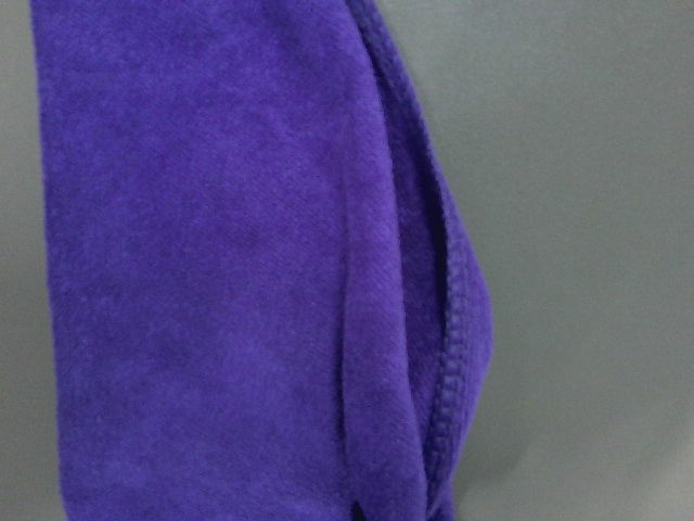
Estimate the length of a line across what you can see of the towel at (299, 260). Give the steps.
True span: about 12.3 cm
Edges: (48, 260), (476, 260)
Apparent span = 476 - 48 = 428 px
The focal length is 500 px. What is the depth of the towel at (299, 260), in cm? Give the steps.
Depth = focal length * true span / apparent span = 500 * 12.3 / 428 = 14.4 cm
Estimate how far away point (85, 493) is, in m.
0.150
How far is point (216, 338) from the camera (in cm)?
14.4
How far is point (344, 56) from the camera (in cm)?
13.6
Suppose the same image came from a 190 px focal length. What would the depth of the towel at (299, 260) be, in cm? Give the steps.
Depth = focal length * true span / apparent span = 190 * 12.3 / 428 = 5.5 cm
